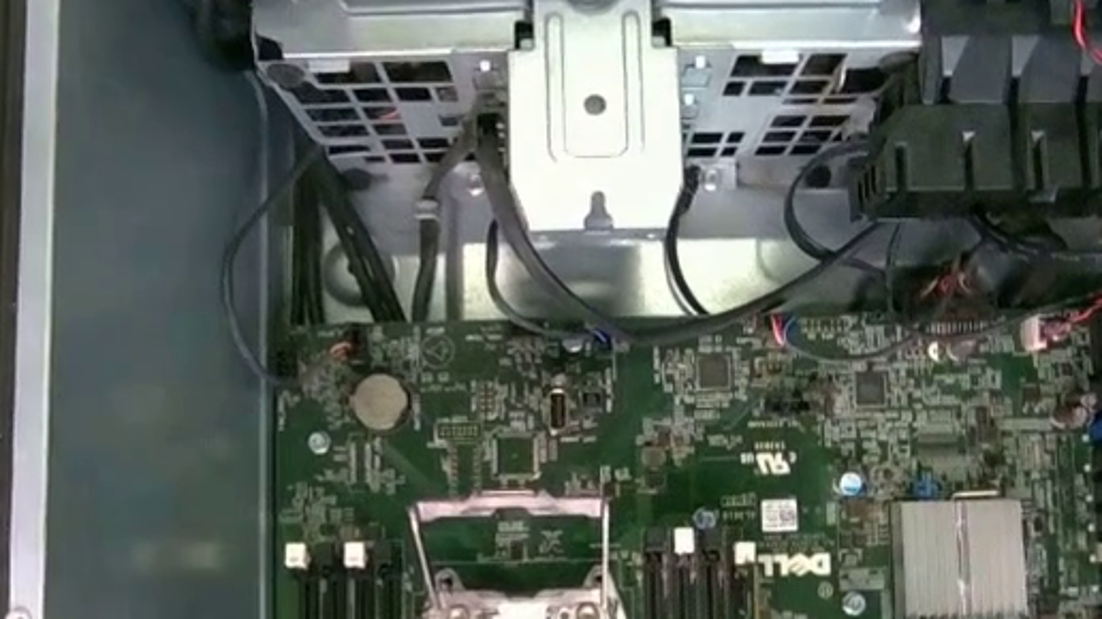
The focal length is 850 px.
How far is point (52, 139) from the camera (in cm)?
16.8
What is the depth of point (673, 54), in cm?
23.9
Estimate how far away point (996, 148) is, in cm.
24.3
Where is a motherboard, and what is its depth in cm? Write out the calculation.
Position in the image: (859, 526)
Opposite edges: (279, 573), (1098, 611)
Size in the image = sqrt((1098 - 279)**2 + (611 - 573)**2) = 820 px
Real size ~ 29.6 cm
Depth = focal length * real size / size in the image = 850 * 29.6 / 820 = 30.7 cm
